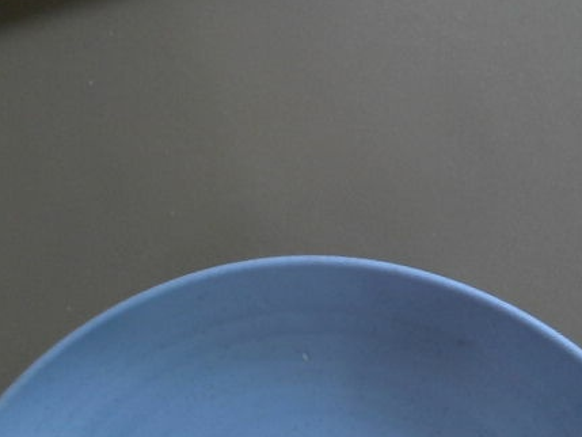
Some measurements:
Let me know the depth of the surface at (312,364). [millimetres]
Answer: It's about 186 millimetres away.
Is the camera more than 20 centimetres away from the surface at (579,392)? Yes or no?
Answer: no
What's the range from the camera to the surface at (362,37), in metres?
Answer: The camera is 0.211 metres from the surface at (362,37).
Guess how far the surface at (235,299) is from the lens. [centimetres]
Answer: The camera is 17.9 centimetres from the surface at (235,299).
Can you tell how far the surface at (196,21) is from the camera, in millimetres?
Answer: 217 millimetres.
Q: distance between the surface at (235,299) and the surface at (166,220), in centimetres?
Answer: It comes to 4.5 centimetres.
